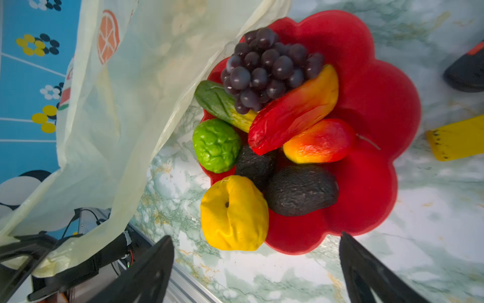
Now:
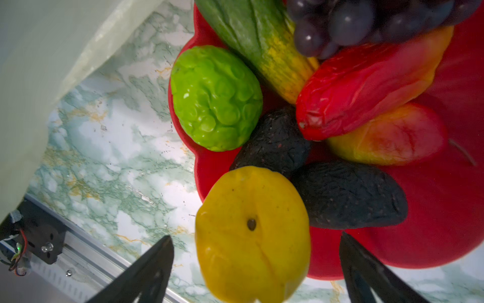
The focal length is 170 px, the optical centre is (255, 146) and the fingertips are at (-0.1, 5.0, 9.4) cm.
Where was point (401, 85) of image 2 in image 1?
[302, 113]
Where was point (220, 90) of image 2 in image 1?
[209, 139]
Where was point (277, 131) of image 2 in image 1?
[246, 154]
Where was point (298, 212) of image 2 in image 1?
[245, 193]
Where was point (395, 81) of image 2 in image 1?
[291, 113]
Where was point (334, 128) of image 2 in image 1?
[264, 145]
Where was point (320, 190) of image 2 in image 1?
[276, 186]
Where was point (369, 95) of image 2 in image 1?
[275, 124]
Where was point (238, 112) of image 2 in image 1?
[219, 148]
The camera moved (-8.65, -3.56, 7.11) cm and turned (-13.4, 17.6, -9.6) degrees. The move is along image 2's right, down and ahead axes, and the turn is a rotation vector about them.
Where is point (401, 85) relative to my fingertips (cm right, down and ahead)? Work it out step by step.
Match in image 1: (302, 113)
Lens distortion: small
With the camera's turn undone = (302, 113) rotated by (13.4, -17.6, 9.6) degrees = (258, 76)
Parallax in x = 258 - 401 = -143 px
Pixels from centre = 258 - 255 = 3 px
Depth = (focal length * move right - pixels from centre * move ahead) / parallax = (170 * (-8.65) - 3 * 7.11) / (-143) = (-1470.5 - 21.33) / (-143) = -1491.83 / (-143) = 10.4 cm
Right of the camera ≈ 8.9 cm
Down from the camera ≈ -3.5 cm
From the fingertips = (right, down, depth) - fingertips = (8.9, -3.5, 10.4) - (-0.1, 5.0, 9.4) = (9.0, -8.5, 1.0) cm
Is that point where the fingertips would close? no
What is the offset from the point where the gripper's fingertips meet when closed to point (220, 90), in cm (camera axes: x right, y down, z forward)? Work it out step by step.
Match in image 1: (209, 139)
Lens distortion: small
With the camera's turn undone = (209, 139) rotated by (13.4, -17.6, 9.6) degrees = (148, 79)
Parallax in x = 148 - 220 = -72 px
Pixels from centre = 148 - 255 = -107 px
Depth = (focal length * move right - pixels from centre * move ahead) / parallax = (170 * (-8.65) - (-107) * 7.11) / (-72) = (-1470.5 - (-760.77)) / (-72) = -709.73 / (-72) = 9.9 cm
Right of the camera = (x - centre x) * depth / focal length = (220 - 255) * 9.9 / 170 = -2.0 cm
Down from the camera = (y - centre y) * depth / focal length = (90 - 146) * 9.9 / 170 = -3.3 cm
From the fingertips = (right, down, depth) - fingertips = (-2.0, -3.3, 9.9) - (-0.1, 5.0, 9.4) = (-1.9, -8.3, 0.5) cm
Is that point where the fingertips would close? no
